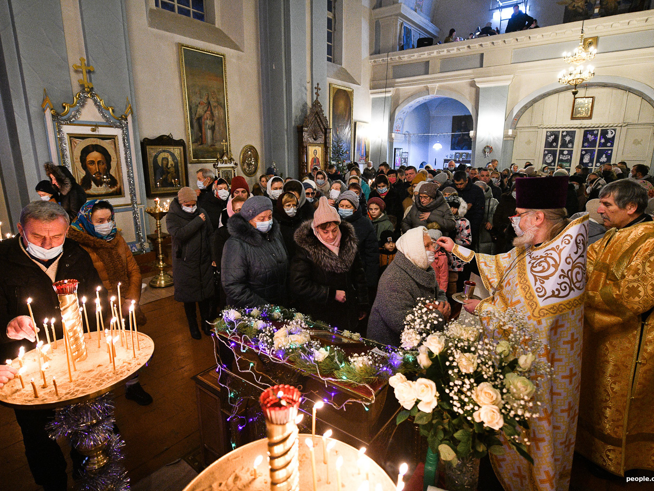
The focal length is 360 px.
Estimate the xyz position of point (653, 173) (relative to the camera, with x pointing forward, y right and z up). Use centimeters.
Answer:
(1150, 1049, 230)

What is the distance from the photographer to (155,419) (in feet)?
9.88

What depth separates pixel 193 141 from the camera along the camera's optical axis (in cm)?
896

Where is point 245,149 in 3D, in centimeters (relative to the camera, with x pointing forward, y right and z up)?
(1029, -230, 273)

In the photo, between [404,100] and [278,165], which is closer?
[278,165]

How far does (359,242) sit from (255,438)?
2357 mm

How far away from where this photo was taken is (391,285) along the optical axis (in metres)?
2.37

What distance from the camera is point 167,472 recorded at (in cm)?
241

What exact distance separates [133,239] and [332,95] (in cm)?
915

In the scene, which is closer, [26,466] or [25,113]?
[26,466]

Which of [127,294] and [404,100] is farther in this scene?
[404,100]

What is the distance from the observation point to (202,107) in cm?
901

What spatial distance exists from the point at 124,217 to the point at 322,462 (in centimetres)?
760

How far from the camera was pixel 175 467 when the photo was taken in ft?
8.05

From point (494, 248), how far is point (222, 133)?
7183 mm

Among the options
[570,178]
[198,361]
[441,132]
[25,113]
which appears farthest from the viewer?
[441,132]

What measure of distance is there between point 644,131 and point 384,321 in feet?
47.3

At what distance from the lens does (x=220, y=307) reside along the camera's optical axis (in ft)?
16.3

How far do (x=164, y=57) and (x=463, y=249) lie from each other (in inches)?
334

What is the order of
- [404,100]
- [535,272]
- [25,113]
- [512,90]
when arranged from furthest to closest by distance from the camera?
[404,100] → [512,90] → [25,113] → [535,272]

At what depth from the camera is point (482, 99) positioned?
13.3 metres

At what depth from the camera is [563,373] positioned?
198 cm

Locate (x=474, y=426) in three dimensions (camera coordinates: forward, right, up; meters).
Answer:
(1.33, 0.55, -0.67)
